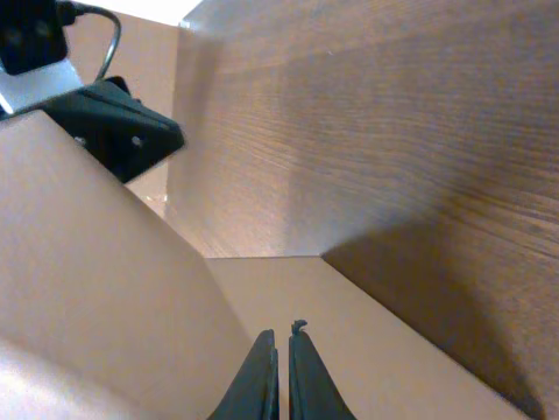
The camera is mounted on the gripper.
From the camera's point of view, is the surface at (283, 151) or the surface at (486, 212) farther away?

I think the surface at (283, 151).

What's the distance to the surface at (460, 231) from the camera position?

I'd estimate 19.7 cm.

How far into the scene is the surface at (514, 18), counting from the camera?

I'd estimate 17.4 cm.

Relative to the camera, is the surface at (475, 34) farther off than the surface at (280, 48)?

no

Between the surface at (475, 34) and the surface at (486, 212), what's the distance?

Roughly 9.2 cm.

